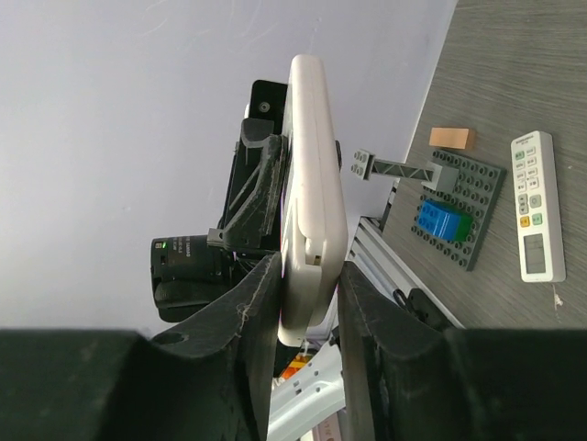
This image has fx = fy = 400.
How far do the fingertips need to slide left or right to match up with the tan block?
Something like 176 mm right.
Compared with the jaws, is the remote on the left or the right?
The answer is right.
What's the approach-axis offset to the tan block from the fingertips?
That'd be 330 mm.
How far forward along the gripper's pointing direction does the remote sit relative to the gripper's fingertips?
172 mm or so.
